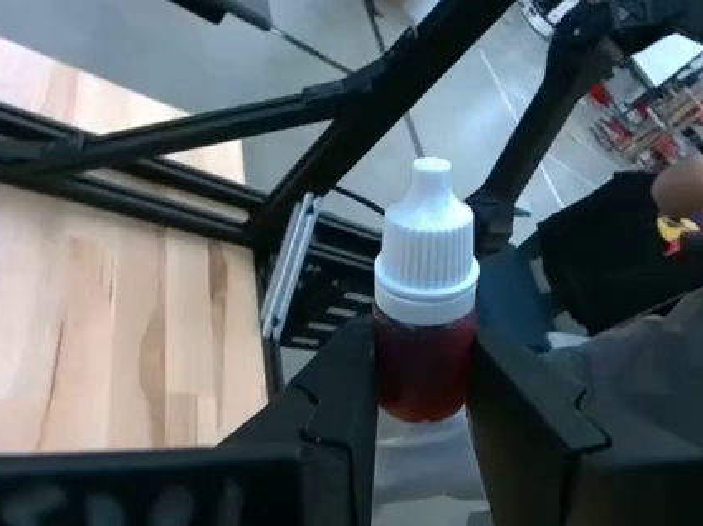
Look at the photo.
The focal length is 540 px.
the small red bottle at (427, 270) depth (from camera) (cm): 9
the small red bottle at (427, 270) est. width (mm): 17
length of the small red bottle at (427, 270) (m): 0.05
